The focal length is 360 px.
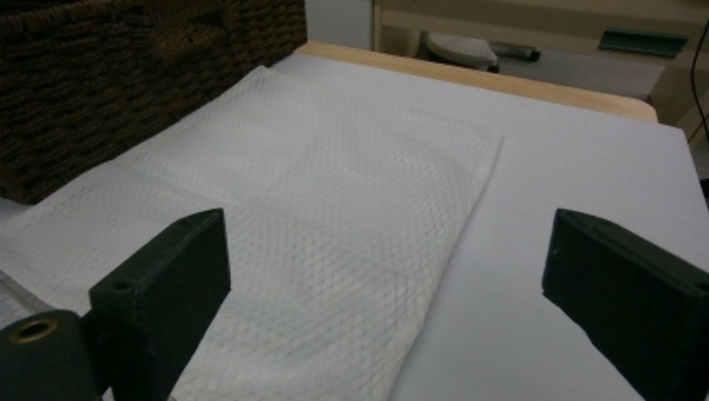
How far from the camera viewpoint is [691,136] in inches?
45.60

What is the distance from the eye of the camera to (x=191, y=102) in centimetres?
36.0

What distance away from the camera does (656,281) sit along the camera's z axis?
6.7 cm

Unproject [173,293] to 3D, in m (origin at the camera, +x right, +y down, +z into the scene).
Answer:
(-0.034, 0.018, 0.069)

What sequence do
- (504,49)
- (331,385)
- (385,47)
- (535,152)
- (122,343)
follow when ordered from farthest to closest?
(504,49) > (385,47) > (535,152) > (331,385) > (122,343)

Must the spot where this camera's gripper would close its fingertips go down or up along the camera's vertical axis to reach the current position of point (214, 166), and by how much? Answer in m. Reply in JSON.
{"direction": "up", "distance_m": 0.034}

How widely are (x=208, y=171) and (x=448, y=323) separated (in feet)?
0.70

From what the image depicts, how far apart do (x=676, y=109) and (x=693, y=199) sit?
139.9cm

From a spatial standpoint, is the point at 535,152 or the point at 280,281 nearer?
the point at 280,281

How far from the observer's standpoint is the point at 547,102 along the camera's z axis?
373 mm

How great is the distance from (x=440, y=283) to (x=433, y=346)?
0.130 feet

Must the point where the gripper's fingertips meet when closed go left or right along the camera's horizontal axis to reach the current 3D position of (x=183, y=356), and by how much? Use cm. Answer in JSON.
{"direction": "left", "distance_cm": 4.3}

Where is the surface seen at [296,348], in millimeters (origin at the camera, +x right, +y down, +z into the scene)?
(-29, 76, 186)

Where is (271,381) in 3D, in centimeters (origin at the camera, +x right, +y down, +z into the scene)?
(-3.9, 8.7, 17.4)

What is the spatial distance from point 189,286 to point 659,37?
4.923 ft

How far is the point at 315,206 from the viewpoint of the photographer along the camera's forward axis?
263 mm

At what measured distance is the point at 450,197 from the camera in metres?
0.27

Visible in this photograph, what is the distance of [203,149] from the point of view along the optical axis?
12.42 inches

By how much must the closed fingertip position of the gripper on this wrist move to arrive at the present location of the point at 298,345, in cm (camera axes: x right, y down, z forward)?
(-3.7, 6.8, 7.5)

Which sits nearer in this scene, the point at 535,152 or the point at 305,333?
the point at 305,333

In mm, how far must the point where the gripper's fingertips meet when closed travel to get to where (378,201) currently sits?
154

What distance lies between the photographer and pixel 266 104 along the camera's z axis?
37.2cm

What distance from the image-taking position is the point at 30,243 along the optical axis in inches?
9.41

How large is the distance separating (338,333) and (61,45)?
268 millimetres

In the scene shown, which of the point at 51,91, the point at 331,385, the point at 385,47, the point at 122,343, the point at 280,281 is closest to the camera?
the point at 122,343

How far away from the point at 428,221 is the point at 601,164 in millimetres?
164

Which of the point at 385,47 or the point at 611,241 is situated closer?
the point at 611,241
